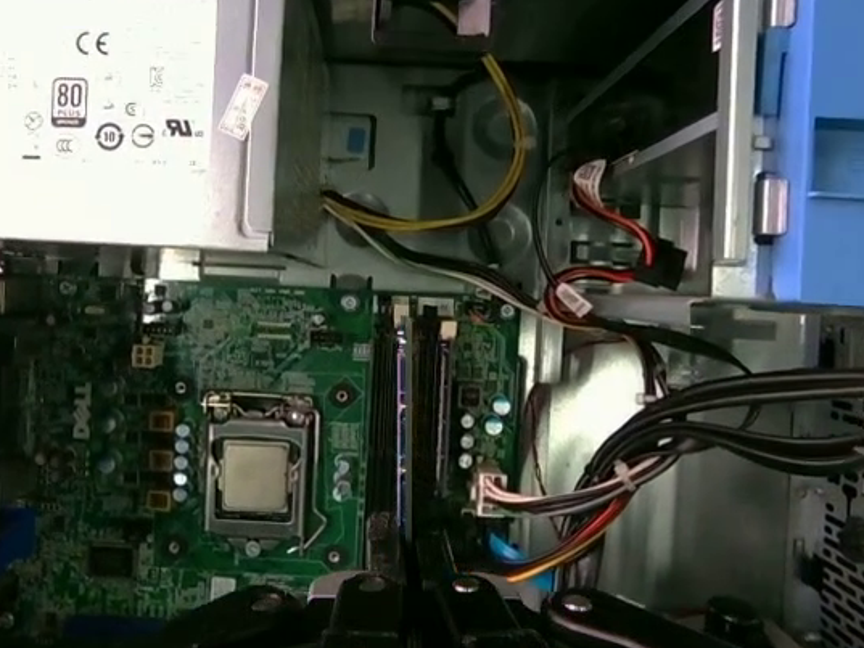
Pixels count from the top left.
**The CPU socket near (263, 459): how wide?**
~0.05 metres.

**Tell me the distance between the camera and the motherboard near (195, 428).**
~0.29 metres.

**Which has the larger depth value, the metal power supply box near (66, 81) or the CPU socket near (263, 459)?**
The CPU socket.

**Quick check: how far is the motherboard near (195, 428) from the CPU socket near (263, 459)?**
~0.03 metres.

